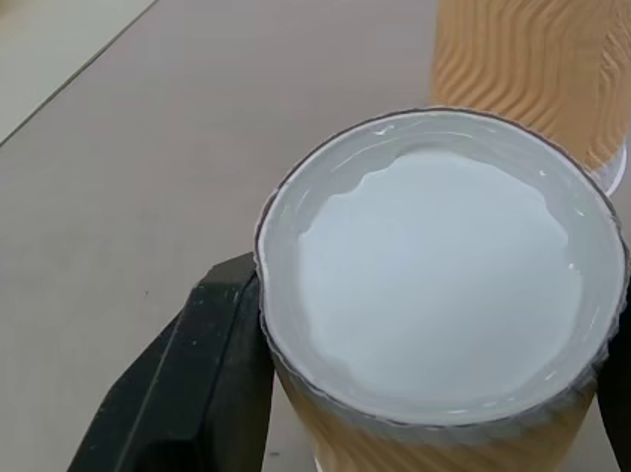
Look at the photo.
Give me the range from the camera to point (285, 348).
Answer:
0.079 m
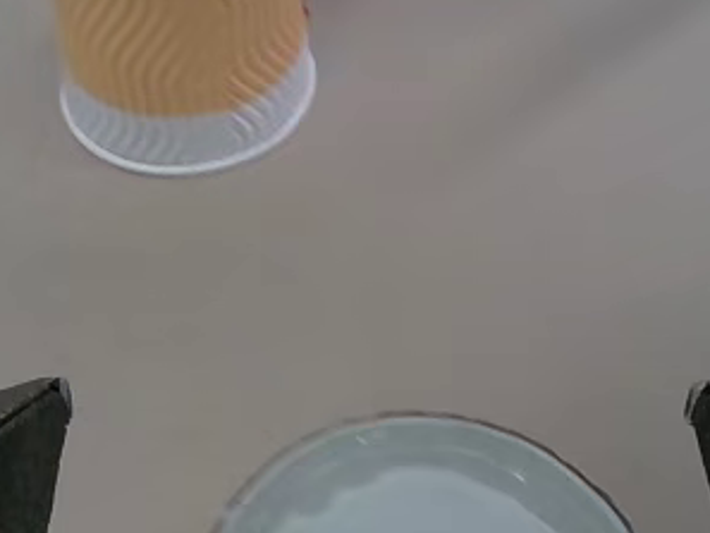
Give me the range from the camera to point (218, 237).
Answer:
0.246 m
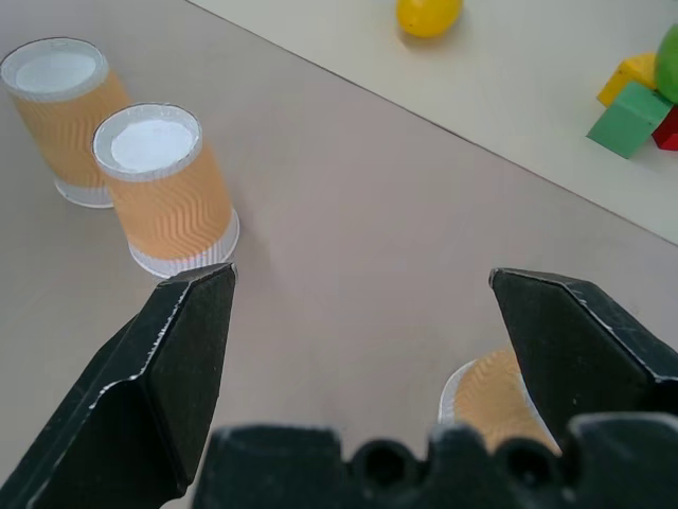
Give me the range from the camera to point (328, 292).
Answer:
0.279 m
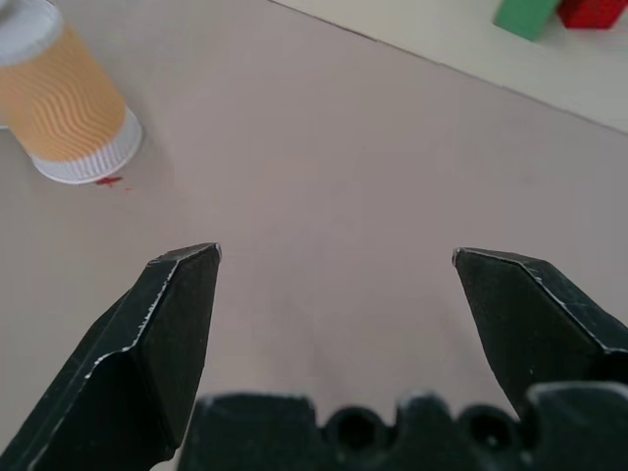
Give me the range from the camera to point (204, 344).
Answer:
0.084 m
